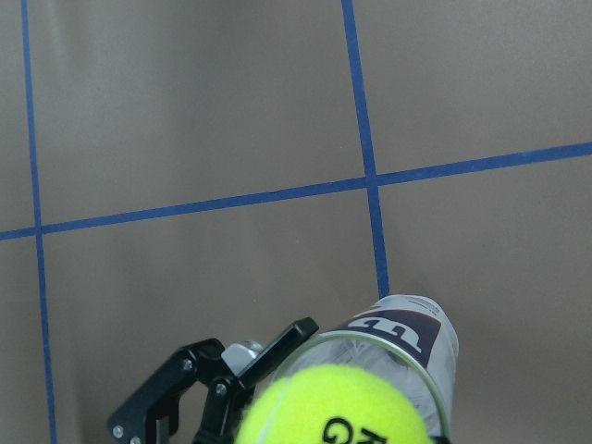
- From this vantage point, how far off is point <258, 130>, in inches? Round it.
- 16 inches
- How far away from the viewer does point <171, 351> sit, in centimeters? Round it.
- 45 centimeters
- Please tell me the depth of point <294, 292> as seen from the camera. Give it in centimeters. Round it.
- 40 centimeters
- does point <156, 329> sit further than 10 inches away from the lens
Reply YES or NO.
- YES
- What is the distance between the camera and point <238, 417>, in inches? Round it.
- 7 inches
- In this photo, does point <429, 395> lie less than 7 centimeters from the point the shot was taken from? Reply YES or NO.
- NO
